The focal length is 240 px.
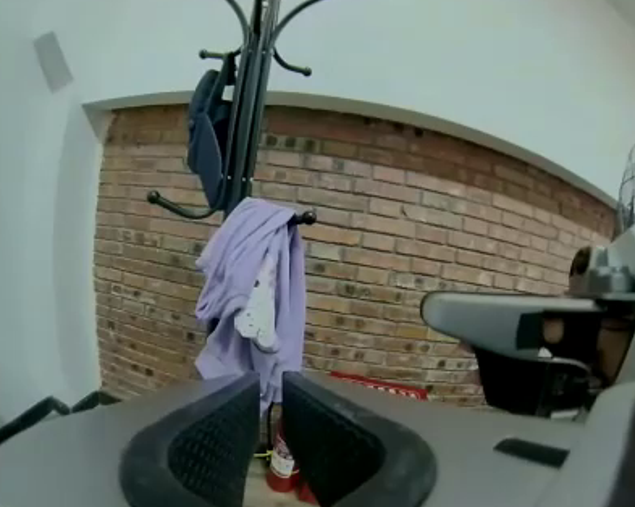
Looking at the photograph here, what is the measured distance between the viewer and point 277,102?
70.2cm

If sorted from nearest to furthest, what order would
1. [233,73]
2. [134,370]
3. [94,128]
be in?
[233,73] → [94,128] → [134,370]

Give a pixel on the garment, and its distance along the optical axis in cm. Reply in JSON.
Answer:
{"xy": [252, 293], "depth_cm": 29.9}

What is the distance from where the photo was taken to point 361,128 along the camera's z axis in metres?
0.798

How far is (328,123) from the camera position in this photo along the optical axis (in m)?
0.789

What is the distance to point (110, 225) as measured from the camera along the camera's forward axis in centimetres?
76.2

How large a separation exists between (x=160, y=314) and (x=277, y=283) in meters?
0.747

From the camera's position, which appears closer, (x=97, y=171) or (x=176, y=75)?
(x=176, y=75)

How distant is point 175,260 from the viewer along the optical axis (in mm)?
795

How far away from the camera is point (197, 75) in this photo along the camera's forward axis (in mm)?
600

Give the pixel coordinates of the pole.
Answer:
(264,25)

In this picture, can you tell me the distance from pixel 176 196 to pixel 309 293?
0.596m

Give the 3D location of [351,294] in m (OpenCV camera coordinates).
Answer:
(0.118, 0.141, 0.845)

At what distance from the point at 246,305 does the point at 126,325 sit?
900 mm

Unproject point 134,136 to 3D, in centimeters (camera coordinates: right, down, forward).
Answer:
(-70.3, -48.2, 73.9)

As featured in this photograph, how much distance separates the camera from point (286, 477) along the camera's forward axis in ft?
2.335

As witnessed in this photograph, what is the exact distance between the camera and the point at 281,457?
71.3 cm

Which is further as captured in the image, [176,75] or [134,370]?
[134,370]

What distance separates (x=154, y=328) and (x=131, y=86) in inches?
36.68
